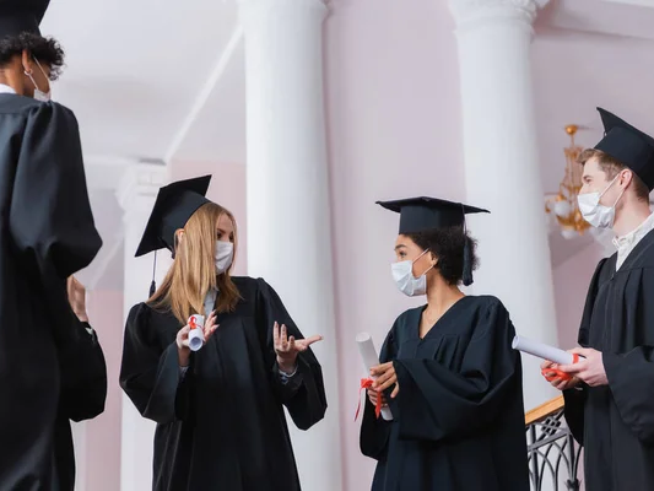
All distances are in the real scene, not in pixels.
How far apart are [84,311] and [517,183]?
13.0ft

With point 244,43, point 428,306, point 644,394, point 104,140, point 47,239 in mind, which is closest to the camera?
point 47,239

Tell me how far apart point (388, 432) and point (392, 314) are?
226 cm

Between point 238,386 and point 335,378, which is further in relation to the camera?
point 335,378

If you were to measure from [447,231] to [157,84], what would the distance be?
4.78m

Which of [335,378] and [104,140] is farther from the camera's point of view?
[104,140]

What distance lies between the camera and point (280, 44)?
6587 mm

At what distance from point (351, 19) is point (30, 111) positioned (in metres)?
4.41

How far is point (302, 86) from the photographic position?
21.5 feet

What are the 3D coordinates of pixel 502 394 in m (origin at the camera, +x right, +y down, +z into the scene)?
(0.65, 0.55, 3.90)

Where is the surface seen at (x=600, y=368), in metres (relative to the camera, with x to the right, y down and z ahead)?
(0.94, 0.42, 3.61)

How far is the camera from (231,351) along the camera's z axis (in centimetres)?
400

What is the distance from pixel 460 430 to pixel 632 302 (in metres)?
0.77

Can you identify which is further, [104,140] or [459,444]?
[104,140]

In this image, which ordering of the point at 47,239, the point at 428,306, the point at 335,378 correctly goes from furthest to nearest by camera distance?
1. the point at 335,378
2. the point at 428,306
3. the point at 47,239

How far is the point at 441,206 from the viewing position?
444cm

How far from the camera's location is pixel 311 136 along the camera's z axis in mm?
6476

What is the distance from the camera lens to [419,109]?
22.7 feet

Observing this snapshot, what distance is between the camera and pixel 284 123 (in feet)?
21.1

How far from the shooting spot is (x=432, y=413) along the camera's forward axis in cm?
390

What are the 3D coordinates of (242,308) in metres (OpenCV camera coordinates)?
(-0.33, 0.25, 4.12)

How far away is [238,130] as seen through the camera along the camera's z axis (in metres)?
9.23

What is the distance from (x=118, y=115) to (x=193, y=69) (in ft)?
3.37
